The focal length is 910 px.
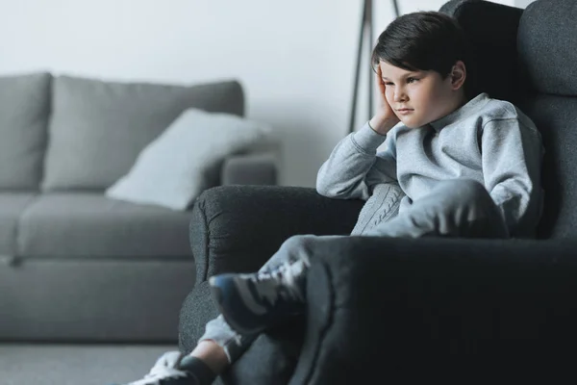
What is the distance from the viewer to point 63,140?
134 inches

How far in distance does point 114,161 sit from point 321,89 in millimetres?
989

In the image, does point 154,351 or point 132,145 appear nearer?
point 154,351

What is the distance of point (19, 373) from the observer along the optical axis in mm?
2598

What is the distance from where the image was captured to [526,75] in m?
2.02

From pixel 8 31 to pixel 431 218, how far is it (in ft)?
9.12

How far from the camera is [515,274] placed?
53.2 inches

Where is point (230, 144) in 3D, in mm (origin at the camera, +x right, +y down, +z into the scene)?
(-196, -160, 3074)

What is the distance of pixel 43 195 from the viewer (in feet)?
10.5

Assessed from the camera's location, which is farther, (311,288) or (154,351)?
(154,351)

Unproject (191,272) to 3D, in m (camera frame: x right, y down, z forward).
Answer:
(-0.30, 0.25, 2.85)

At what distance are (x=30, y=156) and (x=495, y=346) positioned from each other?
7.99ft

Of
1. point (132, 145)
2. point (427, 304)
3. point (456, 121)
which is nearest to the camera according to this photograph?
point (427, 304)

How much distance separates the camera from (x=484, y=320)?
1.36m

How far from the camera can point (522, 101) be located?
2086 mm

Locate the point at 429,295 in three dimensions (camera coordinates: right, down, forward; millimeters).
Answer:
(205, 149, 1333)

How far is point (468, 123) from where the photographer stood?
72.9 inches

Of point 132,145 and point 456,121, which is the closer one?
point 456,121

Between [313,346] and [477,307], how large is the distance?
0.25m

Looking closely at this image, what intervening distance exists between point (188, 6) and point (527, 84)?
6.69ft

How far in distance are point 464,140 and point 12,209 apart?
1.64 meters

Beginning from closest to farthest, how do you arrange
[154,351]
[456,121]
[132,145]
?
1. [456,121]
2. [154,351]
3. [132,145]

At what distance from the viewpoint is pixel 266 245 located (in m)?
1.92
